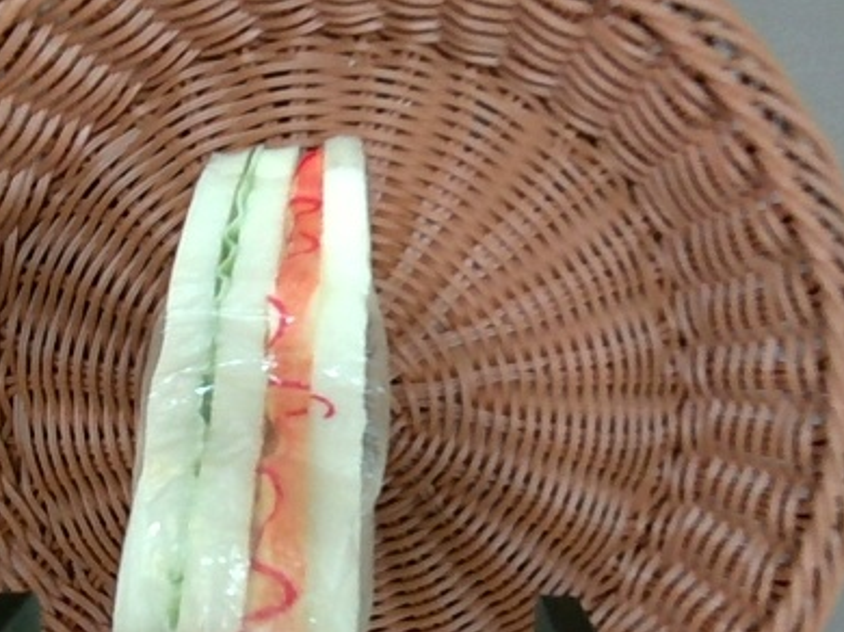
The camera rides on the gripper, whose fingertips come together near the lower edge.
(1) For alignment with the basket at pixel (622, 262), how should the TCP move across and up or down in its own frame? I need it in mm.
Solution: 94 millimeters to the right, 60 millimeters up
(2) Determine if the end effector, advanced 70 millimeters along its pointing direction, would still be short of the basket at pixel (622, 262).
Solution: yep
